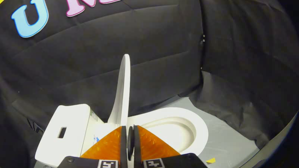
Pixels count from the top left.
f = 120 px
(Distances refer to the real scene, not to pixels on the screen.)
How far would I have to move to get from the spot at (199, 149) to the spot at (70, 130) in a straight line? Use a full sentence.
Going straight from the spot at (199, 149) to the spot at (70, 130) covers 50.1 cm.
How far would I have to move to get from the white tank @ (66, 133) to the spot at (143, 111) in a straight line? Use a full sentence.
Going straight from the white tank @ (66, 133) to the spot at (143, 111) covers 74.1 cm.
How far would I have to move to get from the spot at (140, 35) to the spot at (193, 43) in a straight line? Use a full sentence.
Going straight from the spot at (140, 35) to the spot at (193, 43) covers 41.0 cm.
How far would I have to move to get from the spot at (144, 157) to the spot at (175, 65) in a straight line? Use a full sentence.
Going straight from the spot at (144, 157) to the spot at (175, 65) covers 82.8 cm.
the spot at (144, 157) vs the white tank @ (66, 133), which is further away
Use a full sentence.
In this photo, of the spot at (144, 157) and the white tank @ (66, 133), the more distant one is the white tank @ (66, 133).
